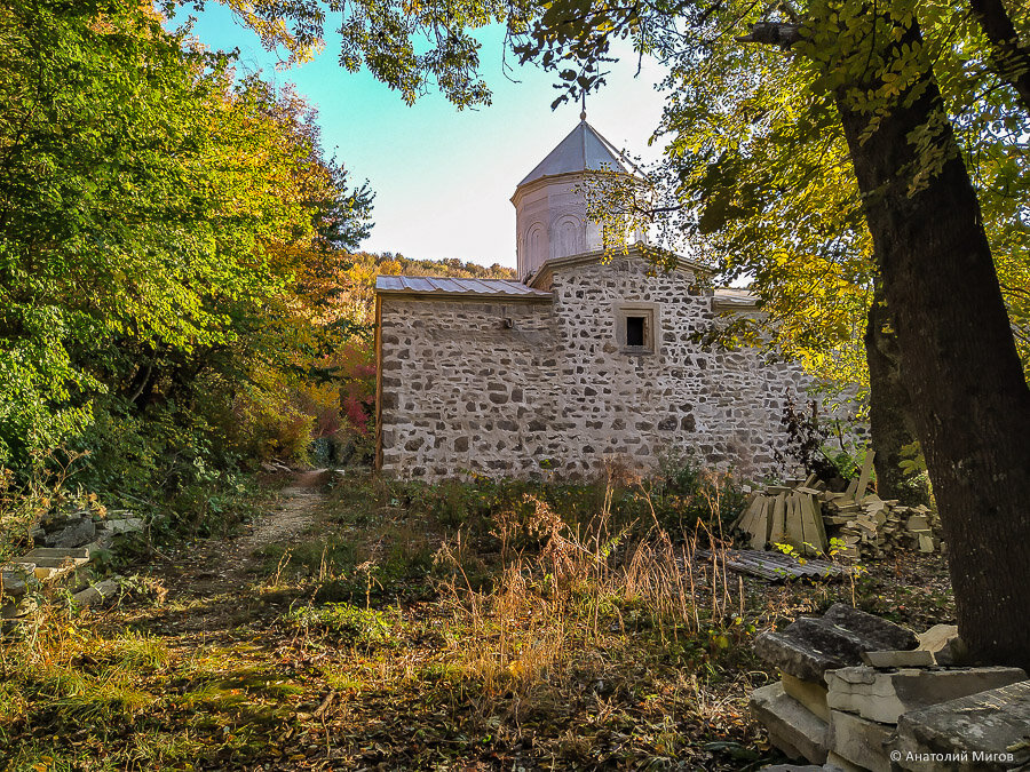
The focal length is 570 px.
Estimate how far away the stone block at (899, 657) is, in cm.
240.4
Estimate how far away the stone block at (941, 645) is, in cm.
285.9
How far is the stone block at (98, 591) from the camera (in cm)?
481.2
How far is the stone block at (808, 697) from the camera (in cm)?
260.0
